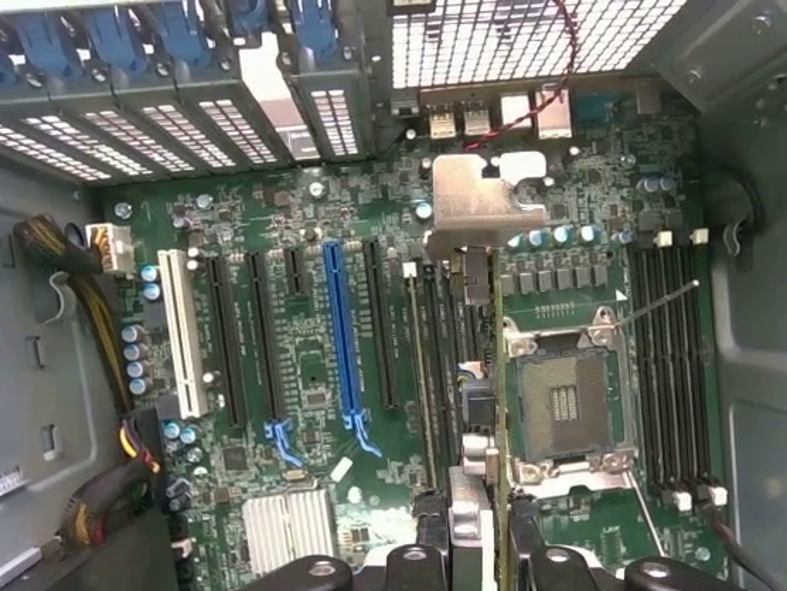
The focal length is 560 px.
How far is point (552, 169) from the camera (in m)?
0.30
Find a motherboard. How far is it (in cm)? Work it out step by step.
Position in the image: (303, 350)
Edge pixels: (138, 403), (711, 336)
Span in the image = sqrt((711 - 138)^2 + (403 - 336)^2) = 577 px
Real span: about 31.4 cm
Depth = focal length * real span / span in the image = 560 * 31.4 / 577 = 30.5 cm
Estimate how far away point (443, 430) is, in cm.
30.2
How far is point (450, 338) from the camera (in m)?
0.30
